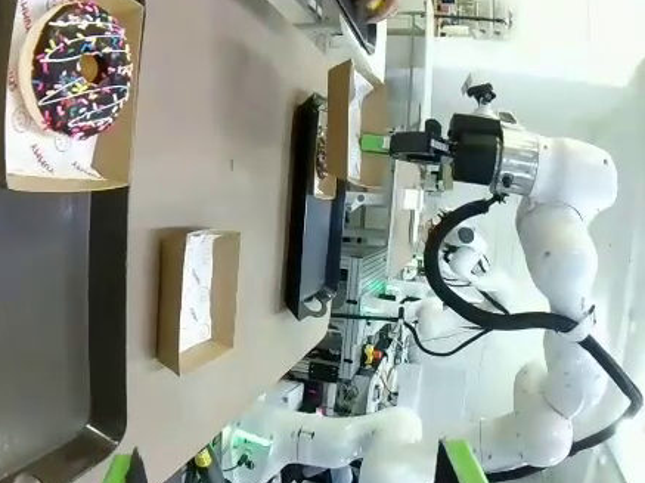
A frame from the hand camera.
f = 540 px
The camera is separated from point (589, 96) by 409.5 centimetres.
Point (22, 271) lies at a distance from point (179, 149) of about 23.6 centimetres.
Between point (22, 271) and point (414, 64), the object deeper in the scene is point (414, 64).
Point (104, 138) is at a depth of 38.4 centimetres.
Looking at point (14, 138) and point (298, 387), what sits nearer the lens is point (14, 138).
